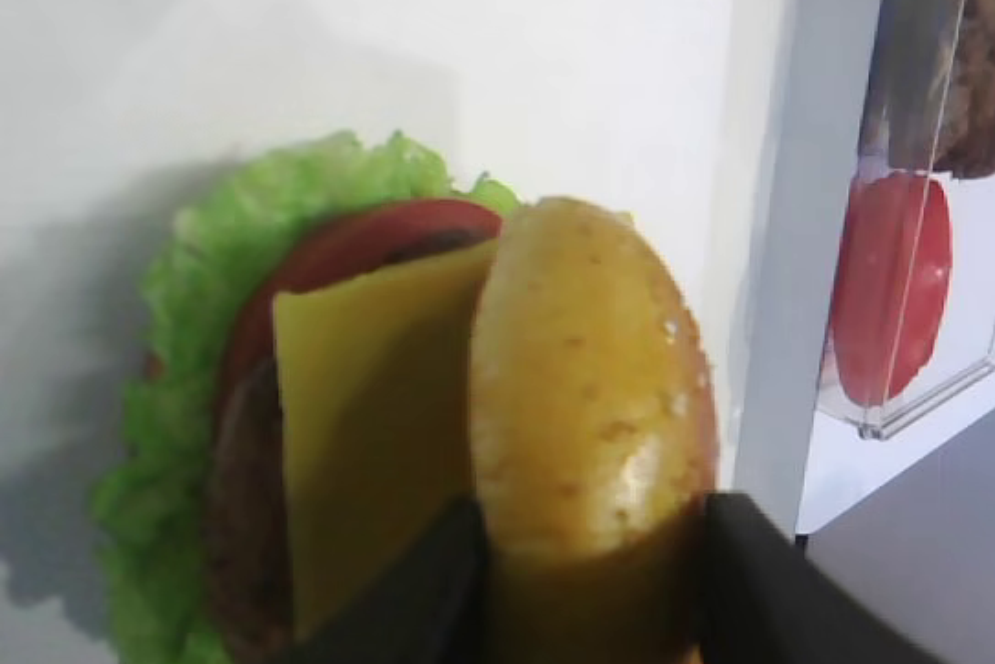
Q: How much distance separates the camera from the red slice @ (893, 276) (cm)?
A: ~29.4 cm.
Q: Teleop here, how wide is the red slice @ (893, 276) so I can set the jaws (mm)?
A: ~38 mm.
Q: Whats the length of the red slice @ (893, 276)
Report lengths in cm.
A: ~7.8 cm.
